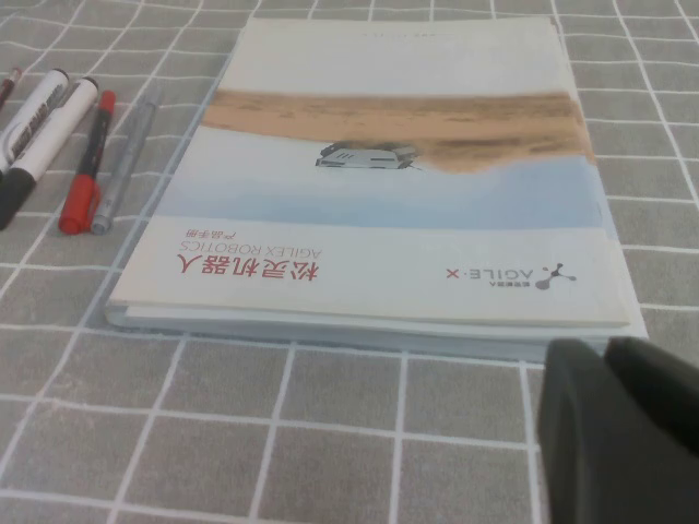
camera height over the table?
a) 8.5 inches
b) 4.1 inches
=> a
